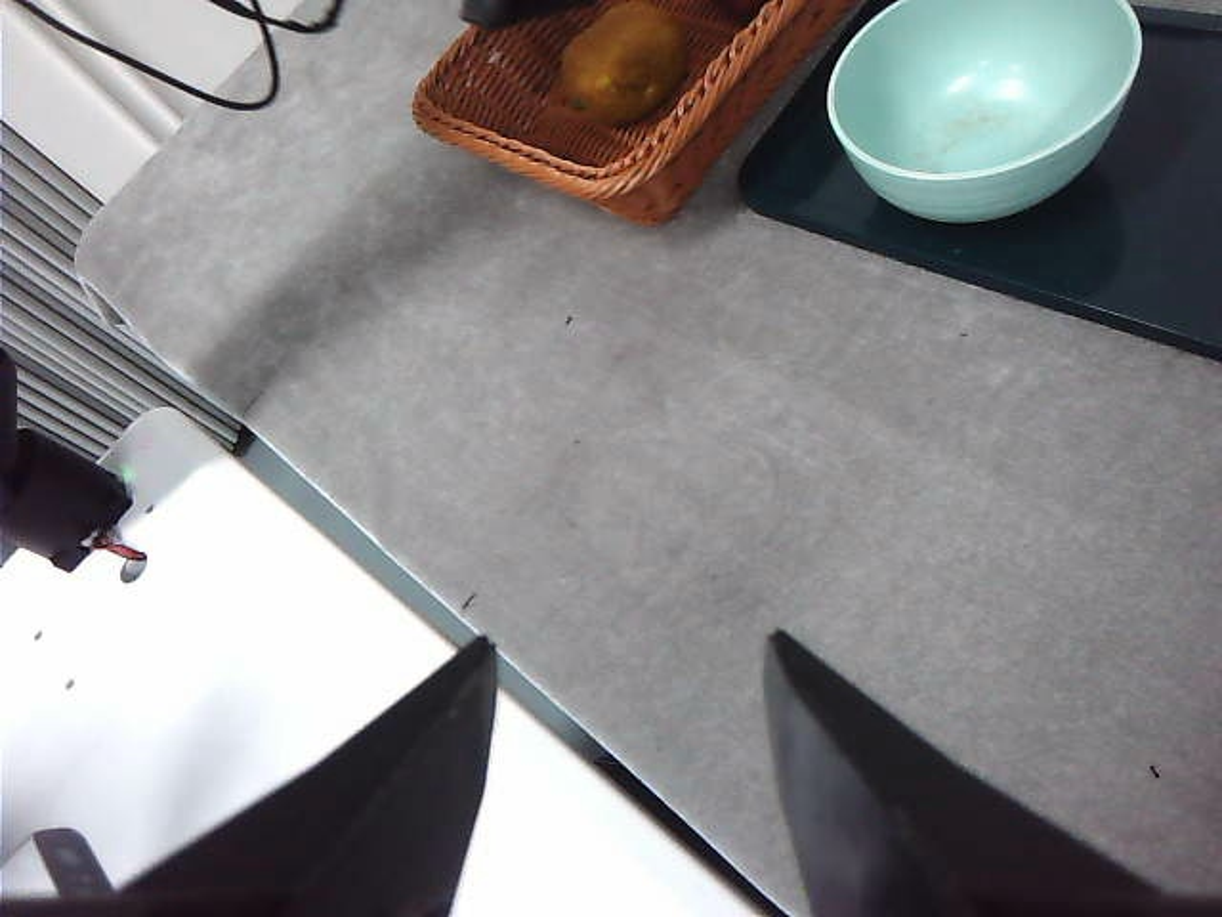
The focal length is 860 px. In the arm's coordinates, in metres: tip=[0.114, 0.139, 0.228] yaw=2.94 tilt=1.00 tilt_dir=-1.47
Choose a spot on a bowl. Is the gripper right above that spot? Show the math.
Bowl: pixel (969, 106)
Going straight down, the gripper lands at: (889, 860)
Gap right in the image: about 0.089 m
Gap up in the image: about 0.317 m
Image right, in the arm's axes = (cos(yaw), sin(yaw)) = (cos(2.94), sin(2.94)) = (-0.980, 0.200)
Image up, in the arm's axes = (-sin(yaw), cos(yaw)) = (-0.200, -0.980)
Move = gap right * image right + gap up * image up = 0.089 * (-0.980, 0.200) + 0.317 * (-0.200, -0.980) = (-0.151, -0.293) m
Goal = tip + move = (0.114, 0.139) + (-0.151, -0.293) = (-0.037, -0.154) m
Distance to move = sqrt((-0.151)^2 + (-0.293)^2) = 0.330 m
Lined up (within 0.02 m)? 0.330 >= 0.02, so no
